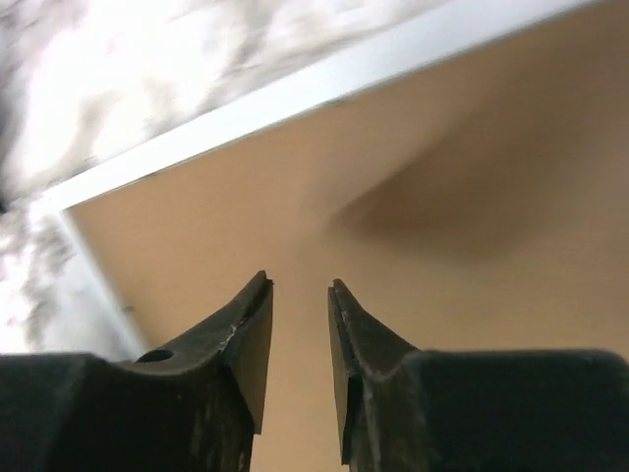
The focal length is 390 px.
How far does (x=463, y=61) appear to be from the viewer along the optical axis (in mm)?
133

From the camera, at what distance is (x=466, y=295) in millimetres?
169

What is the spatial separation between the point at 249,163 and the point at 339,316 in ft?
0.35

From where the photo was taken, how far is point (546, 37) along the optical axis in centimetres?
12.2

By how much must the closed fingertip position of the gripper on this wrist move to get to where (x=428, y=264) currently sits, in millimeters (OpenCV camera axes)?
(55, -8, 21)

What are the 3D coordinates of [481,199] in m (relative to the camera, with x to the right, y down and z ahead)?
(0.064, -0.015, 0.150)

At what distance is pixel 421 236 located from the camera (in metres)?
0.17

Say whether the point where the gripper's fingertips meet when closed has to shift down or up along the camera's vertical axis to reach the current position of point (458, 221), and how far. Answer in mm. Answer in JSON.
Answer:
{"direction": "up", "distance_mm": 26}

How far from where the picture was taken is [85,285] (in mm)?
296

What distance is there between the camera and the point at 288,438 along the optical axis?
26.7 cm

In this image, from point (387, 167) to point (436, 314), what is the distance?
7.2cm

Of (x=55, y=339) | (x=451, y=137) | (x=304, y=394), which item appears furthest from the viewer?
(x=55, y=339)

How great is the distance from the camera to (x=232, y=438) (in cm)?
7.9

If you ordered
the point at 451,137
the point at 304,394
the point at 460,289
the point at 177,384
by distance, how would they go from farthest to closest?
the point at 304,394 → the point at 460,289 → the point at 451,137 → the point at 177,384

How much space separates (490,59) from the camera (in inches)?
5.12

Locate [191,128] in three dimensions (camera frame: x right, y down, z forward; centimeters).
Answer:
(-6.4, -5.6, 19.4)

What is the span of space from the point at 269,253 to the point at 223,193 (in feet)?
0.13

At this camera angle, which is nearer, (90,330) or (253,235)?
(253,235)

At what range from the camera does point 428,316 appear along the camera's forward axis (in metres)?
0.18

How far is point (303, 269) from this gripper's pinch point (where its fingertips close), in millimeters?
52

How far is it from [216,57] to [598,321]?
194 millimetres

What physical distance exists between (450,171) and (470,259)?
0.04 metres

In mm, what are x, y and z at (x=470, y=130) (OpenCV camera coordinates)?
(56, -40, 141)

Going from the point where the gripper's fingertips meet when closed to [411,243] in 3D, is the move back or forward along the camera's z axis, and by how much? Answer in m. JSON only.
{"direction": "forward", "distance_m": 0.020}

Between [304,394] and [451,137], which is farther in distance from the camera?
[304,394]

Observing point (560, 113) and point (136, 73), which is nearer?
point (560, 113)

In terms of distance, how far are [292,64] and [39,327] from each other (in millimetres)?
359
